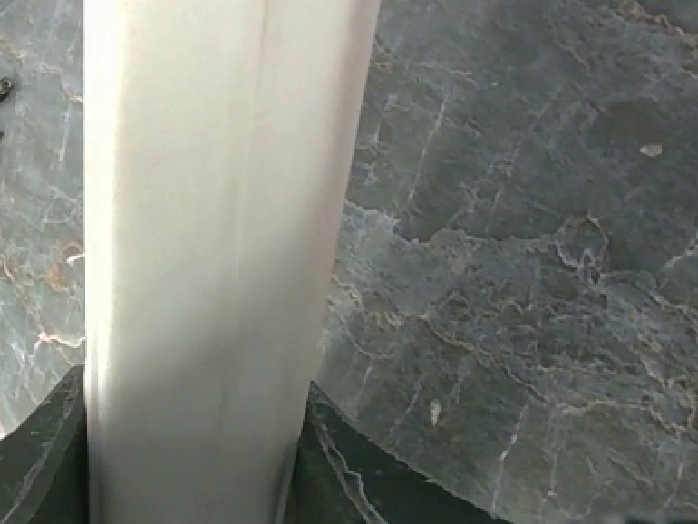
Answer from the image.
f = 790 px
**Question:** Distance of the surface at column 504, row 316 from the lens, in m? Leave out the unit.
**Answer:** 0.184

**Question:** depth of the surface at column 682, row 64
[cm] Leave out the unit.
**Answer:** 16.2

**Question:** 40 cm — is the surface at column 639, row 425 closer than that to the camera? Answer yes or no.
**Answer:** Yes

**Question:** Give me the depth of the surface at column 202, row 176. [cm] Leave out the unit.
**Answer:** 8.4

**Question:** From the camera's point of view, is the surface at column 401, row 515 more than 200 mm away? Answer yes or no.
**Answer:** No

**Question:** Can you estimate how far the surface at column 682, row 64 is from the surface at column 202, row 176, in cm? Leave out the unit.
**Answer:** 11.3

